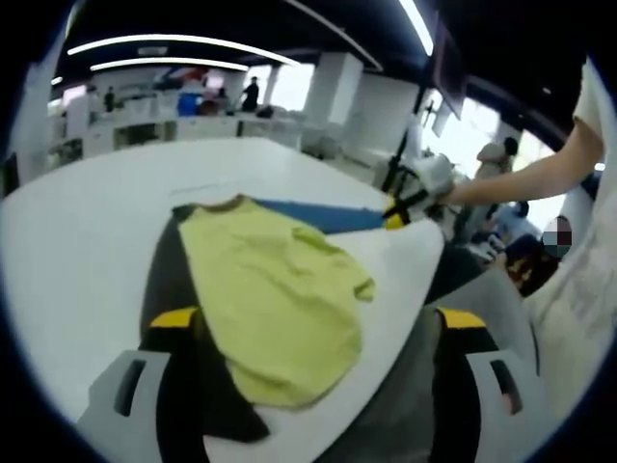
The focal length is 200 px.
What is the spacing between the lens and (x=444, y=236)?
0.627m

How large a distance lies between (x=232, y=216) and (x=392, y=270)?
0.349 meters

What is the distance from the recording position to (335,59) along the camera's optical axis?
3.400m

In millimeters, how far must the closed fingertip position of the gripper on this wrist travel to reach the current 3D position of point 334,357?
139

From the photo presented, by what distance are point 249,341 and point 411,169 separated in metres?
0.892

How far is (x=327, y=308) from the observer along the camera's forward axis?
27.5 centimetres

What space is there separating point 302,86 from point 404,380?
6.674m

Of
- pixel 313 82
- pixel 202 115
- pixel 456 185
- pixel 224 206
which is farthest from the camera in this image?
pixel 313 82

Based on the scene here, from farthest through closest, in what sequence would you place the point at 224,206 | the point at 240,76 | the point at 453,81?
the point at 240,76
the point at 453,81
the point at 224,206

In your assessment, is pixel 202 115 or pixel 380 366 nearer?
pixel 380 366

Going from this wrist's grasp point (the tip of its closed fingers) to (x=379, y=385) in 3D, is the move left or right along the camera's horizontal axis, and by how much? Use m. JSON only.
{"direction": "right", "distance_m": 0.080}

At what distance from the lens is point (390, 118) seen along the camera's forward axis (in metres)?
4.280

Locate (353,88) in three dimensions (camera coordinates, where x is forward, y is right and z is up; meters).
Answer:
(3.929, 0.856, 3.149)

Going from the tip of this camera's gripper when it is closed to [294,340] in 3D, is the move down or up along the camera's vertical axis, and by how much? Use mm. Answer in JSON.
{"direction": "down", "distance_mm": 88}

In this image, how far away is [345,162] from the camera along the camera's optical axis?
4.565 metres

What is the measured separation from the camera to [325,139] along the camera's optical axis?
3.369 m

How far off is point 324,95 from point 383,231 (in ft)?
14.335

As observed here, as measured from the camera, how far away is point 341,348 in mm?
221

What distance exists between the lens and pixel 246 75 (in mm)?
6126

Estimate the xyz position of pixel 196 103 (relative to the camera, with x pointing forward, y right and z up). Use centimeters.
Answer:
(176.9, -139.4, 140.2)

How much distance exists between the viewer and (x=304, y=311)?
10.29 inches

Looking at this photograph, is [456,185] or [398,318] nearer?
[398,318]

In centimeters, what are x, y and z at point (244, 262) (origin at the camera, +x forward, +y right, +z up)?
(30.3, -11.2, -6.0)

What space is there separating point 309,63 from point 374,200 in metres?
6.270

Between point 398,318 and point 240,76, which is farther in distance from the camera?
point 240,76

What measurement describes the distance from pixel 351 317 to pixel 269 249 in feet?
0.576

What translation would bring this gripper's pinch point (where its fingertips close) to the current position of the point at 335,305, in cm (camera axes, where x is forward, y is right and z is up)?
(15.9, 3.0, -6.7)
